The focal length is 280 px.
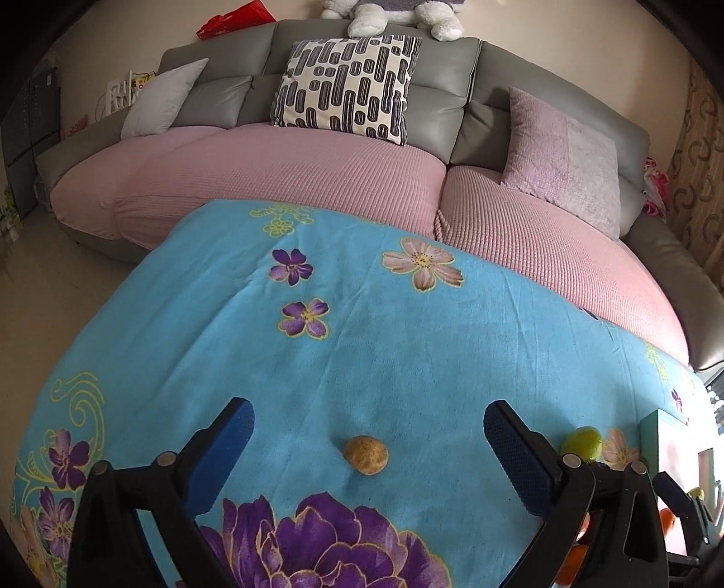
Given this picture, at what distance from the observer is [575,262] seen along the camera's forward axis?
376 mm

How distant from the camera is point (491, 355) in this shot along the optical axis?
22.5 cm

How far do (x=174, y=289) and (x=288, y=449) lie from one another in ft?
0.568

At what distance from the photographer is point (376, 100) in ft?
1.790

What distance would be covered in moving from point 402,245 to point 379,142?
18.22 inches

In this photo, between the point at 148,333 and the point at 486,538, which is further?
the point at 148,333

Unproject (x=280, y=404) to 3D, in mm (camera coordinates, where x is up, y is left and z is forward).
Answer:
(-55, 56, 170)

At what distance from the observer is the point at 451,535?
0.421 ft

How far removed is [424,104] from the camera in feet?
2.081

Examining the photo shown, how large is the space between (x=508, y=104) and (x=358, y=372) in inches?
37.43

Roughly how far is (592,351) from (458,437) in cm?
22.3

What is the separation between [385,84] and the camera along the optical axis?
0.532 m

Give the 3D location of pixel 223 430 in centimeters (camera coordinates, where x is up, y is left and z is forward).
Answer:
(-3.7, 4.8, 7.9)

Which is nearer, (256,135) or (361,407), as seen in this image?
(361,407)

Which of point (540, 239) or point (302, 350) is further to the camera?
point (540, 239)

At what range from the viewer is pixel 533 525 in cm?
13.1

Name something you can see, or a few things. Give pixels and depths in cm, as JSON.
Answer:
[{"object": "green fruit", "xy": [581, 443], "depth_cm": 15.4}]

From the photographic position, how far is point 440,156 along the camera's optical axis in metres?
0.730
